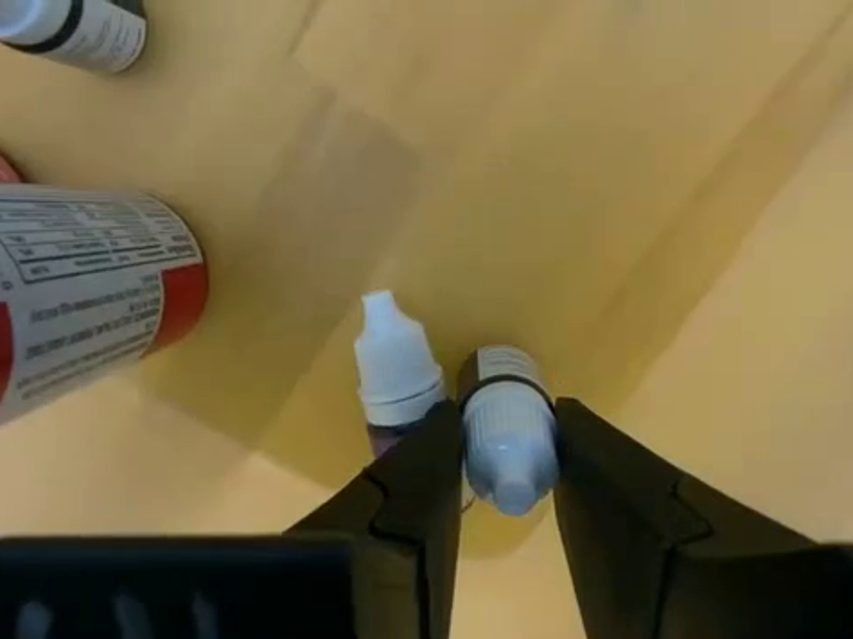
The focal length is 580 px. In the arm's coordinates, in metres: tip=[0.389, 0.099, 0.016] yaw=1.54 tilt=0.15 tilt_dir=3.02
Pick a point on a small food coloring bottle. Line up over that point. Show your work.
Small food coloring bottle: pixel (507, 446)
Going straight down, the gripper lands at: (512, 430)
Gap right in the picture ~ -0.003 m
Gap up in the picture ~ 0.005 m (measured parallel to the ground, though from here the point appears below the landing spot)
Picture right, in the arm's axes = (cos(yaw), sin(yaw)) = (cos(1.54), sin(1.54)) = (0.031, 1.000)
Picture up, in the arm's axes = (-sin(yaw), cos(yaw)) = (-1.000, 0.031)
Move = gap right * picture right + gap up * picture up = -0.003 * (0.031, 1.000) + 0.005 * (-1.000, 0.031) = (-0.005, -0.003) m
Target = tip + move = (0.389, 0.099) + (-0.005, -0.003) = (0.384, 0.096) m
Distance to move = sqrt((-0.005)**2 + (-0.003)**2) = 0.006 m
Lined up before the move (within 0.02 m)? 0.006 < 0.02, so yes
